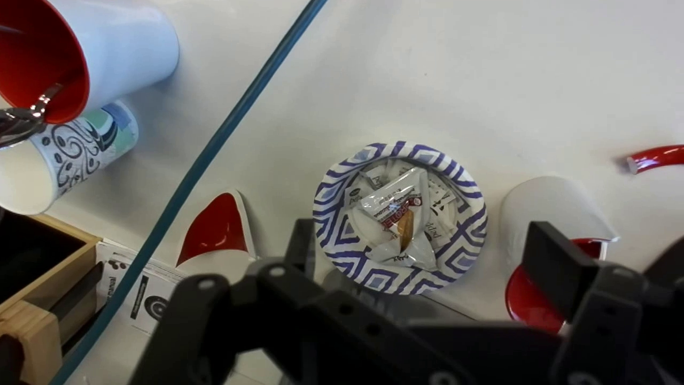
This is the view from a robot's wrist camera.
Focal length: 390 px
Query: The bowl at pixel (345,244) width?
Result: Approximately 14.7 centimetres.
